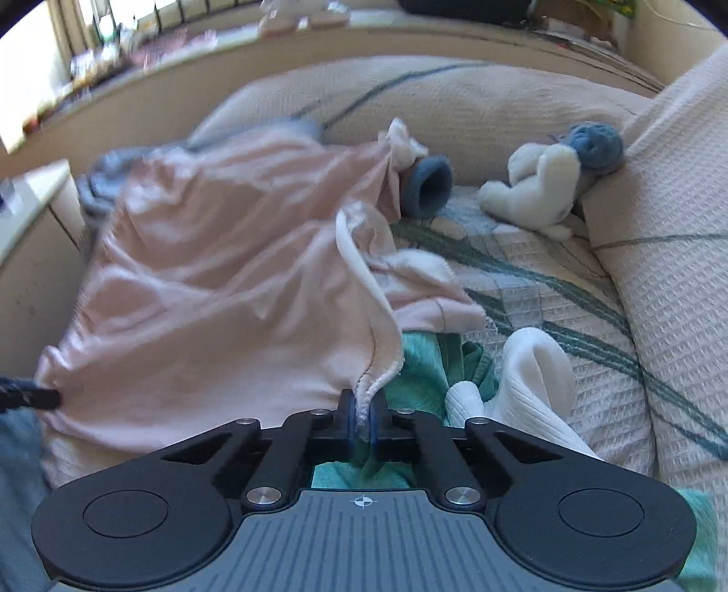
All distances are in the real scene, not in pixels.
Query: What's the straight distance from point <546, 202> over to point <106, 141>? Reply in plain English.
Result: About 114.7 centimetres apart.
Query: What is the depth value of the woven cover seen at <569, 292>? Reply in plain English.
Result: Looks like 24.3 centimetres.
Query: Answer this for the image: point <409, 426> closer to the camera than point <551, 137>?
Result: yes
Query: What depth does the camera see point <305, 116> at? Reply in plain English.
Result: Approximately 35.7 centimetres.
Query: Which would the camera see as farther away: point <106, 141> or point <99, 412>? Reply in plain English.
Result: Point <106, 141> is the more distant one.
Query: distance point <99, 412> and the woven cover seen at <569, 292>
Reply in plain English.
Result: Estimated: 36.2 centimetres.
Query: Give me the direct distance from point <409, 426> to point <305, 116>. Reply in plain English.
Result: approx 38.8 centimetres
